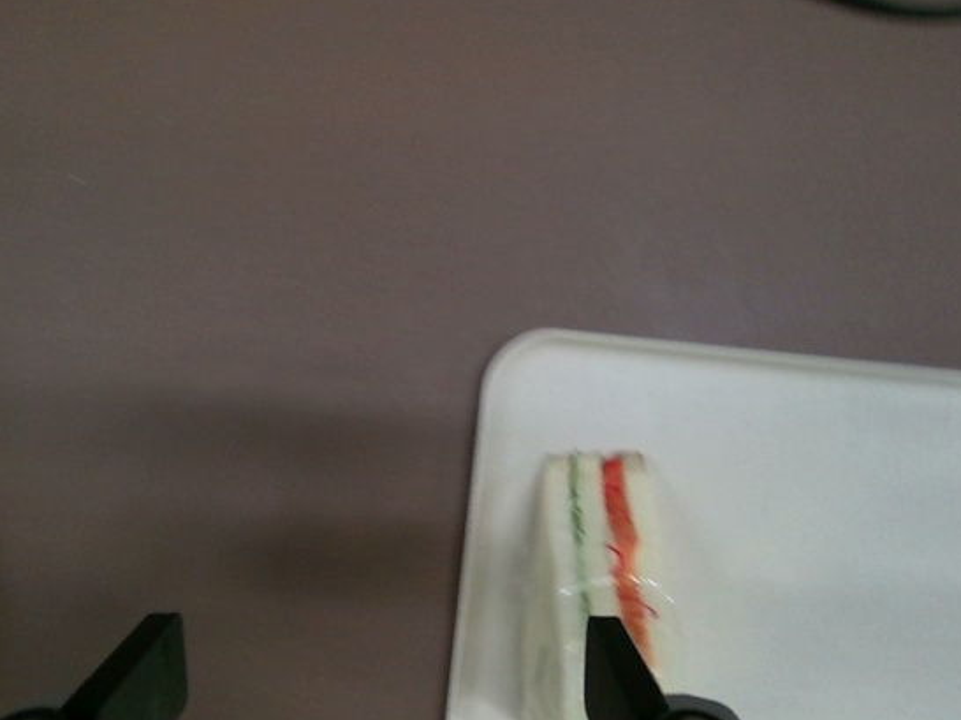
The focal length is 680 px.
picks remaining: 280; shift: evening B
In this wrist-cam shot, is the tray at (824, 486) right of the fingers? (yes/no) yes
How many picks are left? There are 280 picks remaining.
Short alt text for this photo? Wrapped sandwich on a white tray
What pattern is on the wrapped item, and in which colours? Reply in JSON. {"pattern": "stripes", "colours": ["white", "green", "red-orange"]}
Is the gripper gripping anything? No, its jaws are apart and nothing is clamped between them.
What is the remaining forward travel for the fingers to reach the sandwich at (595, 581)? About 13.8 cm along the axis.
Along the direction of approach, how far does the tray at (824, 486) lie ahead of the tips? Around 18.0 cm to go.
